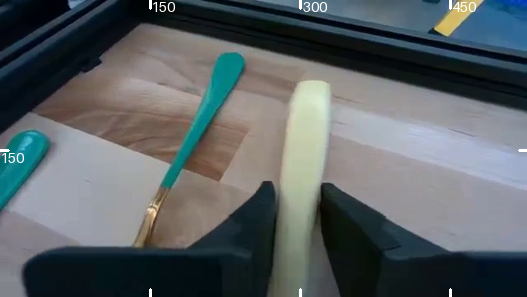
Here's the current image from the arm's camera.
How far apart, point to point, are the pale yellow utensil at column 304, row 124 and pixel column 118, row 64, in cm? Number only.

12

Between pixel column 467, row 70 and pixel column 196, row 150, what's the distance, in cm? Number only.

15

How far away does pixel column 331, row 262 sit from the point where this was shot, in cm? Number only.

7

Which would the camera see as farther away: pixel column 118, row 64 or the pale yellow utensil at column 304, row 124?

pixel column 118, row 64

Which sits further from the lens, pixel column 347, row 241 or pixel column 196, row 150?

pixel column 196, row 150

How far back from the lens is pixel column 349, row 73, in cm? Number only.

15

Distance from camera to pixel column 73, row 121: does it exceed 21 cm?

no

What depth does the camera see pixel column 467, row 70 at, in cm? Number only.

14

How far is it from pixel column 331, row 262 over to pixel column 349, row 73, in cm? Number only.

11

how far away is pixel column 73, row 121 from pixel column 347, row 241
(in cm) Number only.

14

